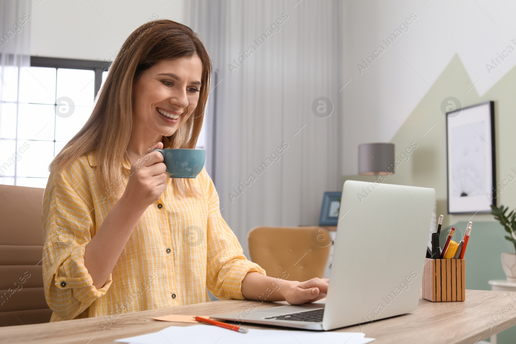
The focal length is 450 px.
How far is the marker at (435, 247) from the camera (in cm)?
111.1
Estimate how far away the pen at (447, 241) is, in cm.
111.5
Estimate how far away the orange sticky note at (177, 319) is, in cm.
77.1
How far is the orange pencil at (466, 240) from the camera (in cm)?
111.1
